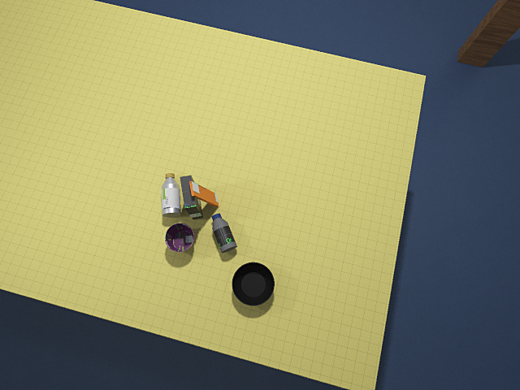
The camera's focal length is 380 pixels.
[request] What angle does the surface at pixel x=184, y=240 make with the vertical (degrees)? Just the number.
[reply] 90
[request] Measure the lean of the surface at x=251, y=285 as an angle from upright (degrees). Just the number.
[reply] 90
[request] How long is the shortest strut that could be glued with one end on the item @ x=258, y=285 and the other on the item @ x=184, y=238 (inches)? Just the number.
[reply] 6
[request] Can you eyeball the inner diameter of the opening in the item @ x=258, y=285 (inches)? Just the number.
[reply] 5
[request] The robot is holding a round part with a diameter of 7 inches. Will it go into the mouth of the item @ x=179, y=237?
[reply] No.
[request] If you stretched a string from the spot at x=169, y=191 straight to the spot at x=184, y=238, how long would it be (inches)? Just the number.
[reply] 6
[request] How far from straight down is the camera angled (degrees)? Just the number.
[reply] 17
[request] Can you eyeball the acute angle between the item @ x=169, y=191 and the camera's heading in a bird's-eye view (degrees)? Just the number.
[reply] 7
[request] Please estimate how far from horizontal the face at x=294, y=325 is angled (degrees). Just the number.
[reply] 0
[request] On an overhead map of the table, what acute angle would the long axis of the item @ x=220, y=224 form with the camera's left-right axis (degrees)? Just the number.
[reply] 67
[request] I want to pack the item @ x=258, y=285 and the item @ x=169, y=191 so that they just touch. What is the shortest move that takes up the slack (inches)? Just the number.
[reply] 10
